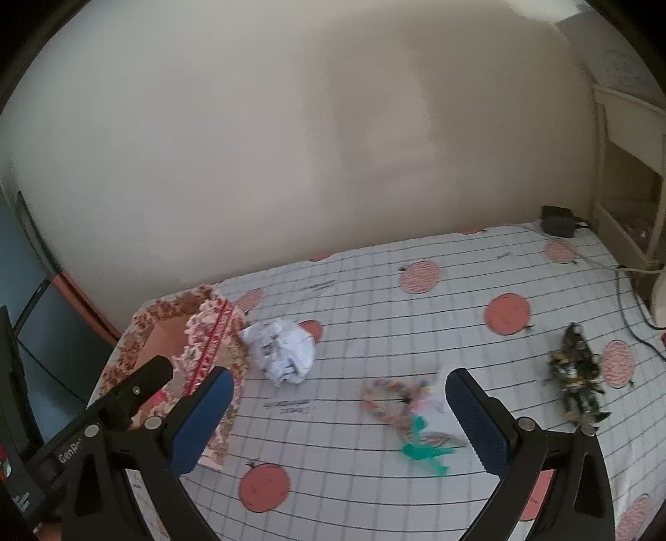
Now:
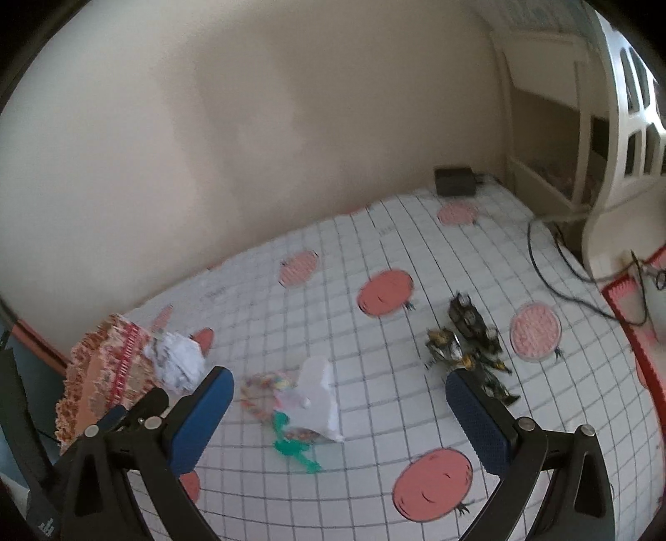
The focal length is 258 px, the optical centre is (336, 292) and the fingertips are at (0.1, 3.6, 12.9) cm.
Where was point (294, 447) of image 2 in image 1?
[428, 452]
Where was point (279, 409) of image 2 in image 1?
[416, 413]
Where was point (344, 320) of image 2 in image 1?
[472, 333]
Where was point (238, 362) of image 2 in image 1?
[356, 360]
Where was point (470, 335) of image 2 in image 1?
[580, 359]
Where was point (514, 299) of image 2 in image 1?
[604, 335]
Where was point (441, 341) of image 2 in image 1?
[563, 361]
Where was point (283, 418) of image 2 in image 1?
[420, 422]
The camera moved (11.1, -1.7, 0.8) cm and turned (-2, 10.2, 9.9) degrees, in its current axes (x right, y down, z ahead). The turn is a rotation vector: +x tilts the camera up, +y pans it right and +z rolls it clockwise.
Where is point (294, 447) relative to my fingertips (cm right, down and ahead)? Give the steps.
In image 1: (428, 452)
Lens distortion: too large to triangulate
Depth ≈ 21.2 cm
Right of the camera ≈ -4.0 cm
Down from the camera ≈ 14.9 cm
Offset = (right, down, depth) − fingertips = (-4.0, 14.9, 21.2) − (0.1, 3.6, 12.9) = (-4.1, 11.3, 8.3) cm
If I closed now, would that point be between the fingertips? no
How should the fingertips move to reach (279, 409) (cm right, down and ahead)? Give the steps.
In image 1: (416, 413)
Lens distortion: too large to triangulate
Depth ≈ 22.6 cm
Right of the camera ≈ -5.5 cm
Down from the camera ≈ 11.3 cm
Offset = (right, down, depth) − fingertips = (-5.5, 11.3, 22.6) − (0.1, 3.6, 12.9) = (-5.6, 7.7, 9.7) cm
If I closed now, would that point be between the fingertips? no
